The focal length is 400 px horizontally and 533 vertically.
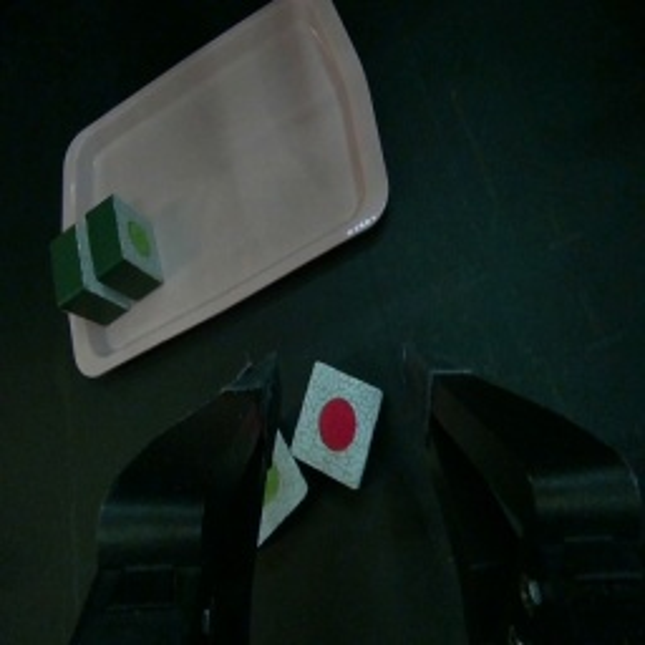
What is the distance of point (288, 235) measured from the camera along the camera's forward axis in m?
0.238

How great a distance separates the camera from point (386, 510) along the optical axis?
192 millimetres

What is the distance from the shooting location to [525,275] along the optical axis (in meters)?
0.195

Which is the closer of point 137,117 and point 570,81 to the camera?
point 570,81

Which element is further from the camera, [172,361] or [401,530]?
[172,361]

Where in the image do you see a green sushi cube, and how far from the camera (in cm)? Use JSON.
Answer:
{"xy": [104, 255], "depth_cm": 23.4}

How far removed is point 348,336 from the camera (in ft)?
0.706

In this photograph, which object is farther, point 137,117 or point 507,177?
point 137,117

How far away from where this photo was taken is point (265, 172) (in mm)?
253

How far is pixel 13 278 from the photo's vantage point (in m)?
0.308

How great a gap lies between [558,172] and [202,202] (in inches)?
8.26

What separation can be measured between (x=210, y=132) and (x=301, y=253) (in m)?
0.108

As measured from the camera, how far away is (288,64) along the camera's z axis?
26.8cm

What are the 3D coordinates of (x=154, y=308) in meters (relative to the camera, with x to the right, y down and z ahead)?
(-0.111, -0.006, 0.257)

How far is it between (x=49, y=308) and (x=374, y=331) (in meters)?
0.243

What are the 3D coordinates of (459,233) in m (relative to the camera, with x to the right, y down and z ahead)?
(0.072, -0.035, 0.209)

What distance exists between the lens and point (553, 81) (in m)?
0.212

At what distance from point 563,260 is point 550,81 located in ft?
0.257
